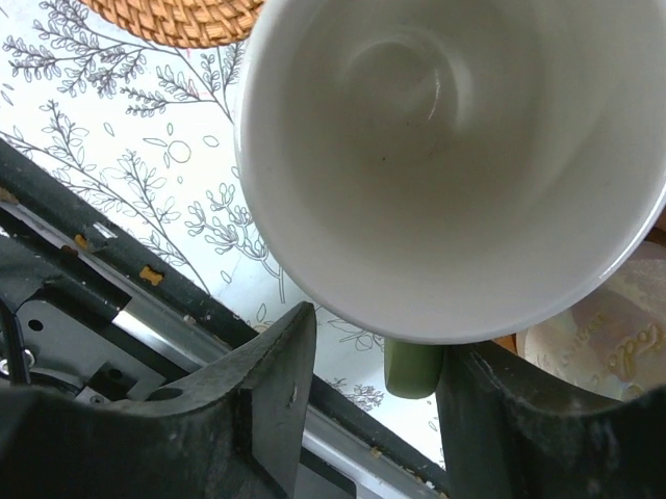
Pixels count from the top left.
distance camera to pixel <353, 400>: 9 inches
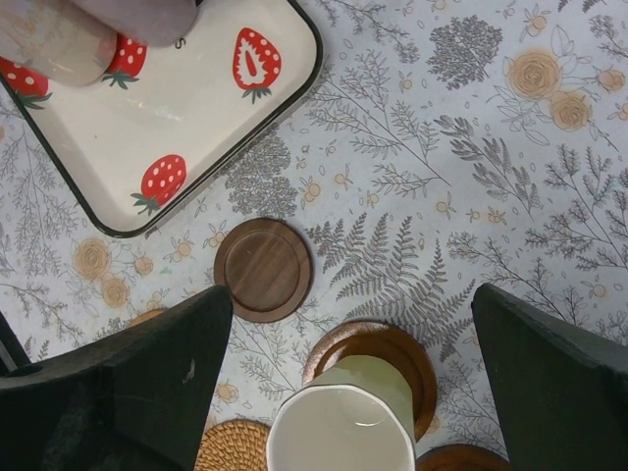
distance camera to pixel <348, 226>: 14 inches
